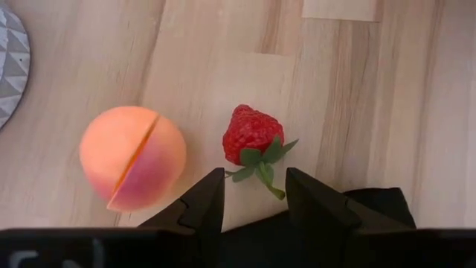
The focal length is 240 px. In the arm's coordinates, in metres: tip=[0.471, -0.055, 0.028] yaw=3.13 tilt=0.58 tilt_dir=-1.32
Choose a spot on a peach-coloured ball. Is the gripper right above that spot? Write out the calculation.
Peach-coloured ball: pixel (132, 152)
Spot straight below the gripper: (261, 177)
Gap right in the picture ≈ -0.053 m
Gap up in the picture ≈ 0.010 m
Picture right, in the arm's axes = (cos(yaw), sin(yaw)) = (cos(3.13), sin(3.13)) = (-1.000, 0.012)
Picture up, in the arm's axes = (-sin(yaw), cos(yaw)) = (-0.012, -1.000)
Move = gap right × picture right + gap up × picture up = -0.053 × (-1.000, 0.012) + 0.010 × (-0.012, -1.000) = (0.053, -0.011) m
Target = tip + move = (0.471, -0.055) + (0.053, -0.011) = (0.524, -0.066) m
Length of the move = √(0.053² + (-0.011)²) = 0.054 m
Lined up (within 0.02 m)? 0.054 ≥ 0.02, so no
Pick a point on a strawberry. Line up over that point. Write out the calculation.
Strawberry: pixel (253, 137)
Spot straight below the gripper: (261, 177)
Gap right in the picture ≈ -0.003 m
Gap up in the picture ≈ 0.018 m
Picture right, in the arm's axes = (cos(yaw), sin(yaw)) = (cos(3.13), sin(3.13)) = (-1.000, 0.012)
Picture up, in the arm's axes = (-sin(yaw), cos(yaw)) = (-0.012, -1.000)
Move = gap right × picture right + gap up × picture up = -0.003 × (-1.000, 0.012) + 0.018 × (-0.012, -1.000) = (0.003, -0.018) m
Target = tip + move = (0.471, -0.055) + (0.003, -0.018) = (0.474, -0.073) m
Length of the move = √(0.003² + (-0.018)²) = 0.018 m
Already lined up (within 0.02 m)? 0.018 < 0.02, so yes
